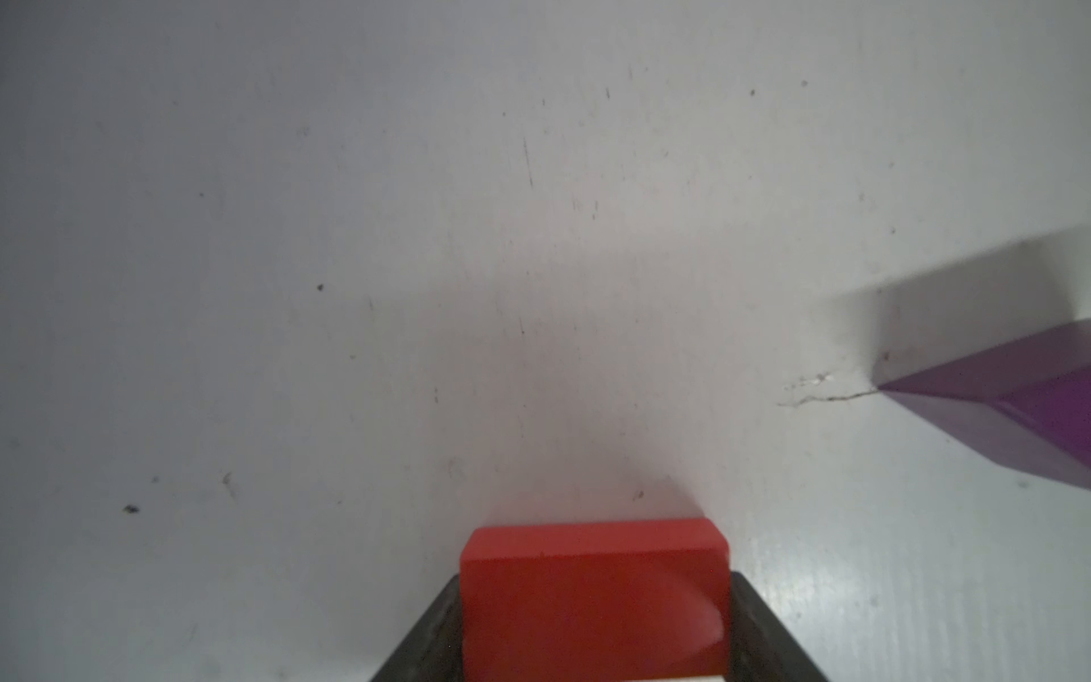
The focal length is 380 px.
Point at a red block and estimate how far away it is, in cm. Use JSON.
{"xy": [588, 602], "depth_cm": 8.0}
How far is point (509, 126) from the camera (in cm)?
9.4
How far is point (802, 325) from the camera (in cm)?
9.6
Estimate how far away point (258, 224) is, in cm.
9.4
